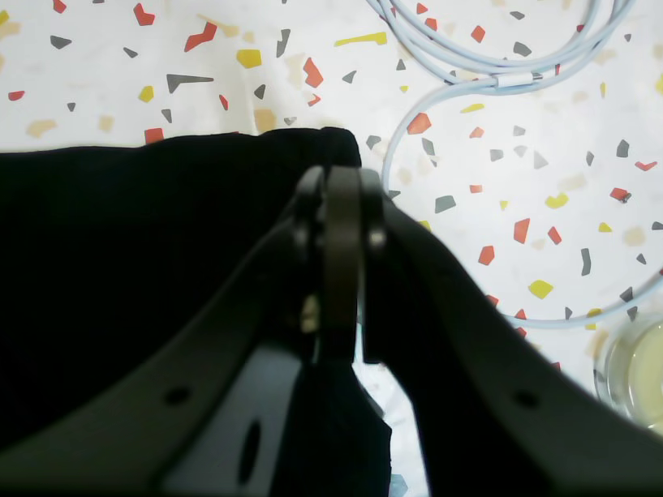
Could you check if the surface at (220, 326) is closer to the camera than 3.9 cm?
no
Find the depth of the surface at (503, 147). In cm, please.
24 cm
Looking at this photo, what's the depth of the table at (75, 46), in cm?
23 cm
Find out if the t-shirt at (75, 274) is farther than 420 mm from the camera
no
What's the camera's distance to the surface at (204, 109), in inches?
9 in
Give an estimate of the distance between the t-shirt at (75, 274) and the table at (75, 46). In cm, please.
12 cm
